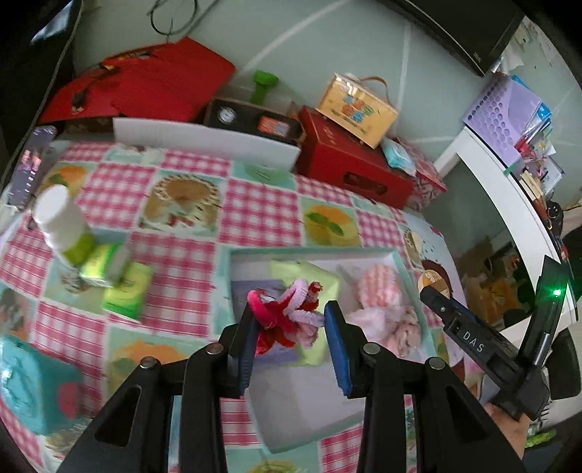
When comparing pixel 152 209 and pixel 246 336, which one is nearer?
pixel 246 336

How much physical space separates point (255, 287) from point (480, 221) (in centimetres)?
155.5

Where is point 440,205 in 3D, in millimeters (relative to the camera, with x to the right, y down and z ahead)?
(794, -239, 965)

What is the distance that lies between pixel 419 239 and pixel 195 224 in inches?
18.78

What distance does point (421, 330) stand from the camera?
306 millimetres

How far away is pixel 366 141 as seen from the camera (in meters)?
0.52

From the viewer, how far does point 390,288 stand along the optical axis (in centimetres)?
29.6

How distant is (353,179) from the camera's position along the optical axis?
1.700ft

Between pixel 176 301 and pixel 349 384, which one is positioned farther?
pixel 176 301

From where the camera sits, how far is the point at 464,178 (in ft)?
2.65

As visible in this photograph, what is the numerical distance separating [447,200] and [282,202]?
1.04 meters

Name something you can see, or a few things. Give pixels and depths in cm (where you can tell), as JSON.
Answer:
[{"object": "yellow case", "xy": [357, 106], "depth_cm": 47.7}, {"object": "long white tray", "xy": [204, 140], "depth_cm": 36.7}, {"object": "purple card", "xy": [241, 292], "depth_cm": 23.5}, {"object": "teal box", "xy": [33, 386]}, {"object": "green label", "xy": [79, 250]}, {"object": "checked tablecloth", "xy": [255, 207], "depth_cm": 33.2}]

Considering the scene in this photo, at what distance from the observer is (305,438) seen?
0.18 m

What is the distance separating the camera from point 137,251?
0.23 m

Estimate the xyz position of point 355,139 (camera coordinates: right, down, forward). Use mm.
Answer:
(184, -310, 551)

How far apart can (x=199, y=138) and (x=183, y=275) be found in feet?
0.90

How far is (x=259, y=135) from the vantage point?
388 millimetres

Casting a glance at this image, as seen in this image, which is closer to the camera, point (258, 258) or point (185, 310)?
point (185, 310)
